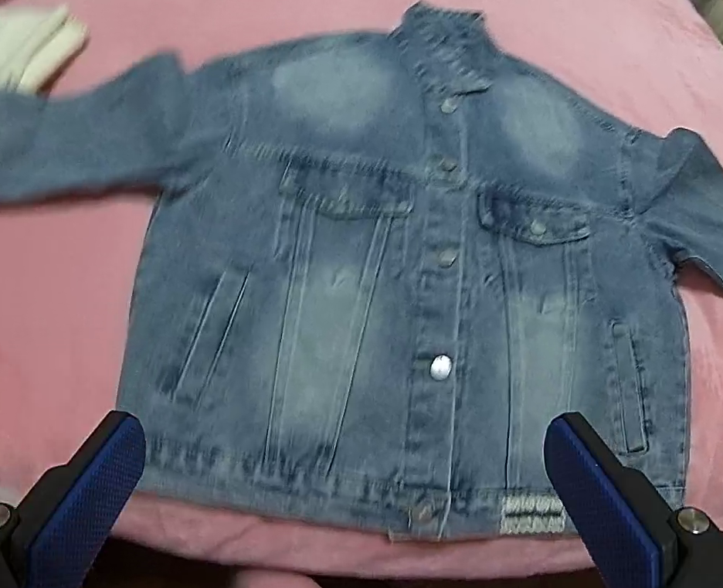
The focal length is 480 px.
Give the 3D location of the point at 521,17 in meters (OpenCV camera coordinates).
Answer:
(0.220, -0.372, 0.547)

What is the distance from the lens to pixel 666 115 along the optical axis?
461 millimetres

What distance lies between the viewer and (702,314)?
35.7cm

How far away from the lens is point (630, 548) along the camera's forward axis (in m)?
0.07

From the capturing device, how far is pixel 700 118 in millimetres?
457

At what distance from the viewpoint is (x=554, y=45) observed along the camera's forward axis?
0.52 meters

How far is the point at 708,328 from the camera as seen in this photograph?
35.2cm

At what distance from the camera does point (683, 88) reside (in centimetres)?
48.3

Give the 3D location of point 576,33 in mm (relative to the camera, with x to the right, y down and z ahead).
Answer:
(294, -348, 531)

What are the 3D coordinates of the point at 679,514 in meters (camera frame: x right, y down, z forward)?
(0.062, 0.043, 0.070)

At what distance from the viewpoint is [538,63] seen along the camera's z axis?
0.50 meters

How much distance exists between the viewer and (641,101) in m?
0.47
